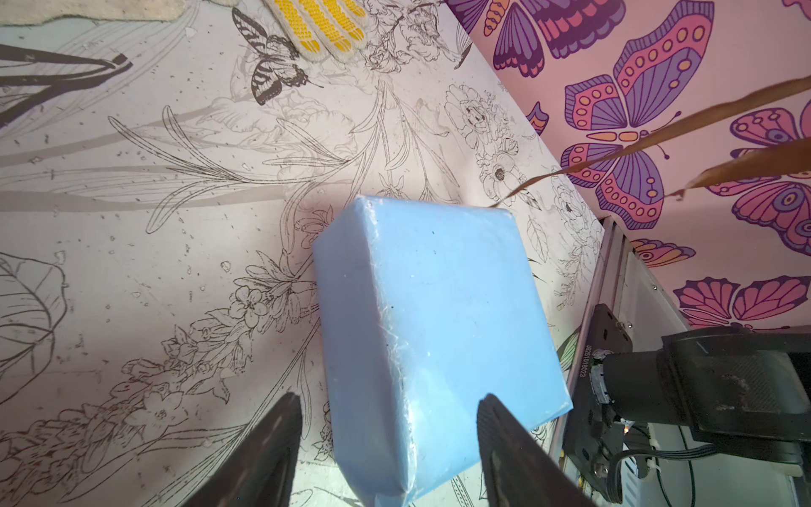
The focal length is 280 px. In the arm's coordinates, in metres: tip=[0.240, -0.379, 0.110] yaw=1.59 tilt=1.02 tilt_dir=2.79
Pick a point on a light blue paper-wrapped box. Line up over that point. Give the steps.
Light blue paper-wrapped box: at (435, 321)
Where the gripper would land: (309, 403)
Gap right in the image ≈ 0.038 m
Gap up in the image ≈ 0.035 m
Image right, in the arm's axes = (cos(yaw), sin(yaw)) = (cos(1.59), sin(1.59)) = (-0.019, 1.000)
Image up, in the arm's axes = (-sin(yaw), cos(yaw)) = (-1.000, -0.019)
Move = gap right × image right + gap up × image up = 0.038 × (-0.019, 1.000) + 0.035 × (-1.000, -0.019) = (-0.036, 0.037) m
Target = tip + move = (0.240, -0.379) + (-0.036, 0.037) = (0.204, -0.342) m
Distance to move = √((-0.036)² + 0.037²) = 0.052 m
Lined up to begin with (within 0.02 m)? 0.052 ≥ 0.02, so no
